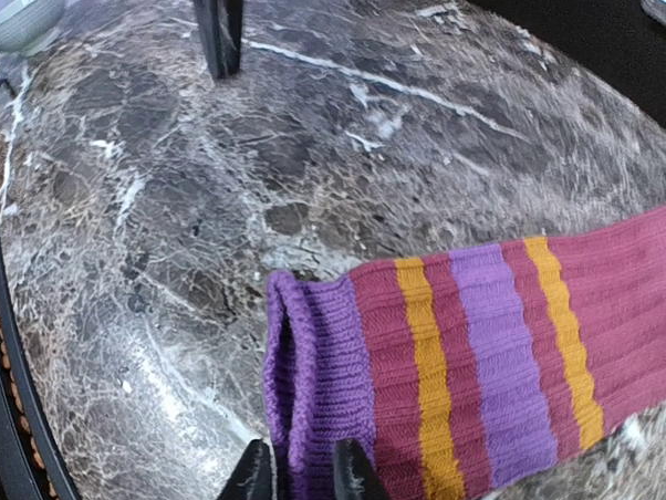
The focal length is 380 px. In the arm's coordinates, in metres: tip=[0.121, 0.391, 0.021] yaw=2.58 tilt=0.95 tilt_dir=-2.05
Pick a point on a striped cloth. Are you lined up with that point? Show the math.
Striped cloth: at (475, 367)
Spot straight below the gripper: (302, 456)
Offset right in the picture ≈ 0.052 m
Offset up in the picture ≈ 0.023 m
Picture right, in the arm's axes = (cos(yaw), sin(yaw)) = (cos(2.58), sin(2.58)) = (-0.846, 0.533)
Picture up, in the arm's axes = (-sin(yaw), cos(yaw)) = (-0.533, -0.846)
Move = offset right × picture right + offset up × picture up = 0.052 × (-0.846, 0.533) + 0.023 × (-0.533, -0.846) = (-0.056, 0.008) m
Target = tip + move = (0.121, 0.391) + (-0.056, 0.008) = (0.065, 0.399) m
Distance to move = √((-0.056)² + 0.008²) = 0.057 m
Lined up (within 0.02 m)? 0.057 ≥ 0.02, so no
